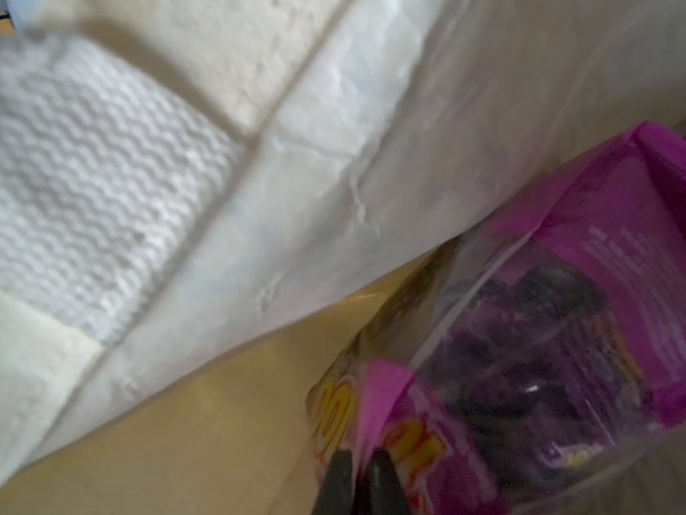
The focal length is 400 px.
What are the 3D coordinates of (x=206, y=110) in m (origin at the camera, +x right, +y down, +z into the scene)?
(-0.020, -0.020, 0.059)

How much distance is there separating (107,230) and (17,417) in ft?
0.14

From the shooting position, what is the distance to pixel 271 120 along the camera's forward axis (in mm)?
62

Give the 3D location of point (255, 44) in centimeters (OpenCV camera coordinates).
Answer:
(-1.2, -2.9, 5.7)

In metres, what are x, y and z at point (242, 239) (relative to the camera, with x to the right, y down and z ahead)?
(-0.018, -0.003, 0.073)

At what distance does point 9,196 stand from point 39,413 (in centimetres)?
4.2

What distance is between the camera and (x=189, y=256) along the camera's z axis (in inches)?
2.74

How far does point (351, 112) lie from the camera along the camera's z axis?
6.4 centimetres

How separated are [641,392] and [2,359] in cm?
14.4

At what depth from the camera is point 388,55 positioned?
60 millimetres

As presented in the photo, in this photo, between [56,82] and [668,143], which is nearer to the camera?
[56,82]

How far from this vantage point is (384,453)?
0.278 ft

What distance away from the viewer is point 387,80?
0.06 m

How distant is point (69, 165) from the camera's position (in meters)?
0.06

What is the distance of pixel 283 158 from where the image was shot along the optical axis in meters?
0.07

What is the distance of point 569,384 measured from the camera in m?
0.10

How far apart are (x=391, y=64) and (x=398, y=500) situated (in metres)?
0.07

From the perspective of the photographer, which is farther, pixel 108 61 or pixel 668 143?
pixel 668 143

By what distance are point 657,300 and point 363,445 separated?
0.284 feet

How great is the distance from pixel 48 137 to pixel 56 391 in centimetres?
4.5
